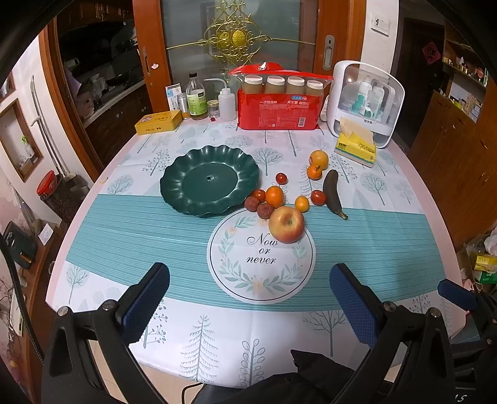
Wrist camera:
If the tangerine at column 275, row 196 shifted slightly right in the frame, would the horizontal distance between the tangerine at column 275, row 196 and the tissue pack shrink? Answer: yes
Pushed sideways the short way to the frame's border, which border does the tissue pack hit, left or right? Answer: right
Pulling the yellow tin at column 158, row 122 toward the side edge of the photo it's closest to: left or right? Answer: left
